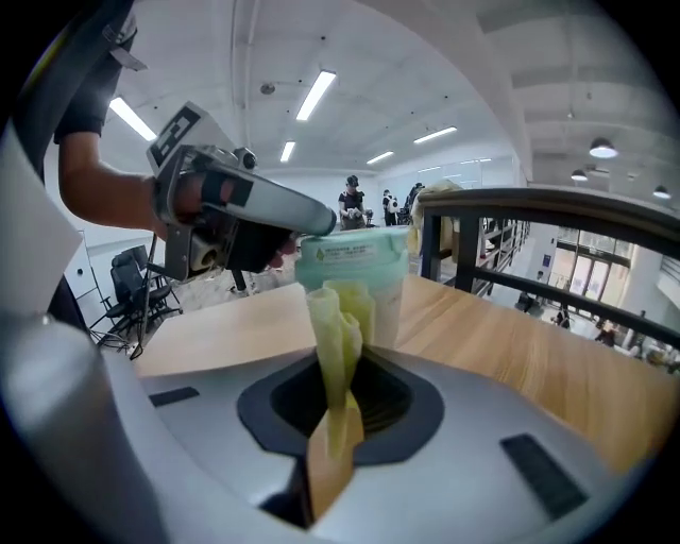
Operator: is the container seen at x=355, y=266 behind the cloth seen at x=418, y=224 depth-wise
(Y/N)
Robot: N
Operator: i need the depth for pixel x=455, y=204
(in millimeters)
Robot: 395mm
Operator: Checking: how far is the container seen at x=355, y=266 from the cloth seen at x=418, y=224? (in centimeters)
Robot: 58.0cm
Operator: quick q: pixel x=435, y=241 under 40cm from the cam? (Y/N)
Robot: N
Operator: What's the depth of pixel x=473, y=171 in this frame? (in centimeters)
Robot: 310.6cm
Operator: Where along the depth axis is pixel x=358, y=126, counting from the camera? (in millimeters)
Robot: 3580mm
